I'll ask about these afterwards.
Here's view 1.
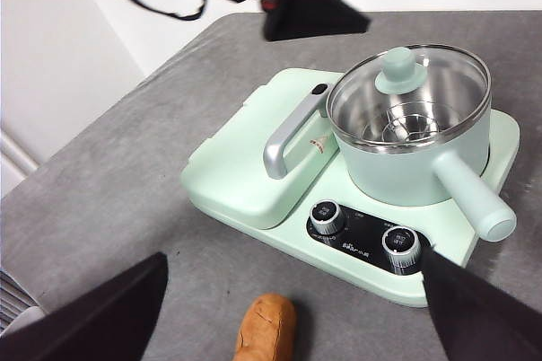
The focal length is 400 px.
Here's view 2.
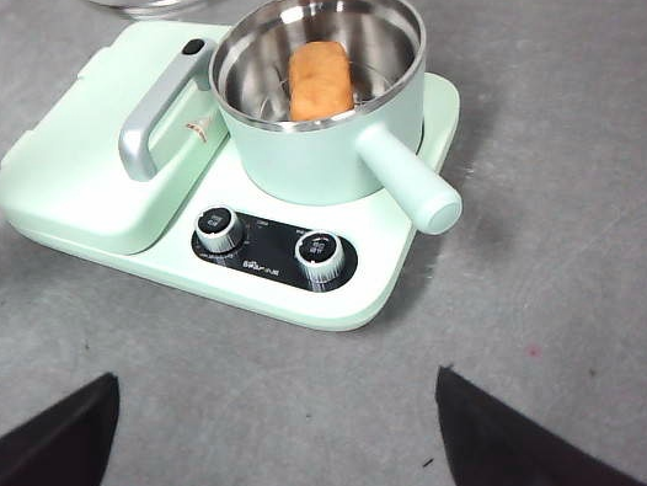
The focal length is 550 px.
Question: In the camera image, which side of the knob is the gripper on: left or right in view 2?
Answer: right

